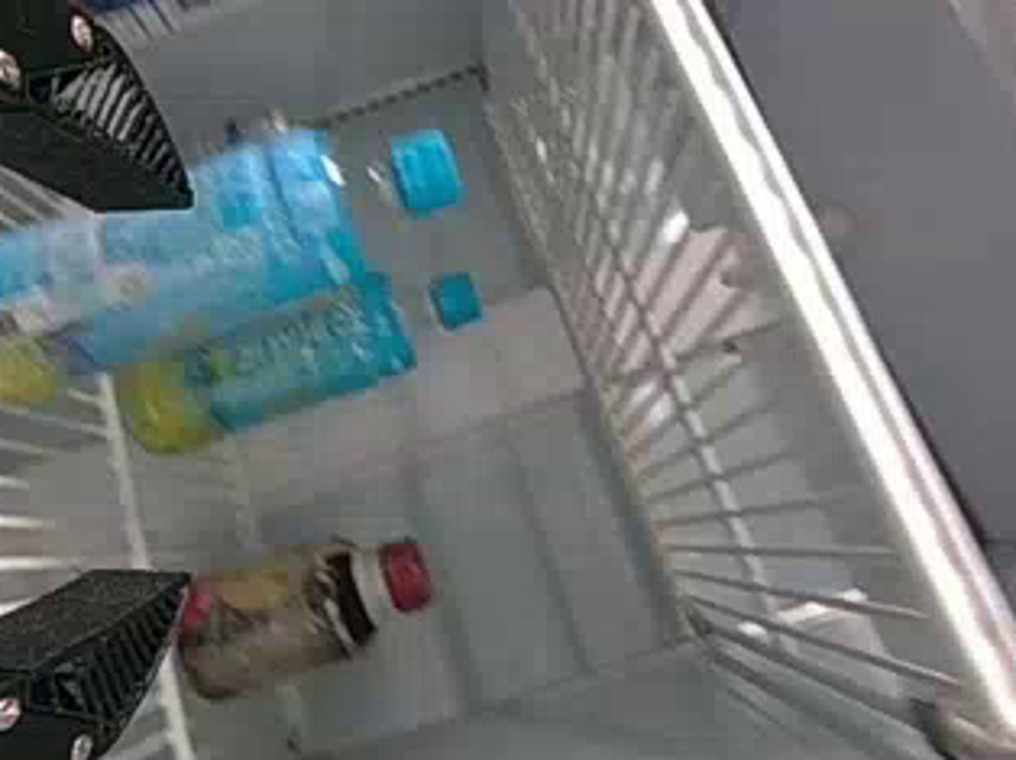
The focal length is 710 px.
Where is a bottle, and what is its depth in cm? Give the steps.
Pixel: (286, 619)
Edges: (180, 648), (426, 566)
Size in pixels = √((426 − 180)² + (648 − 566)²) = 259 px
Physical size ≈ 12.6 cm
Depth = focal length × physical size / size in pixels = 710 × 12.6 / 259 = 34.5 cm
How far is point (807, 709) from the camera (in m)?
0.278
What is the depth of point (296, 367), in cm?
38.0
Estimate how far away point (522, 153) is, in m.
0.515
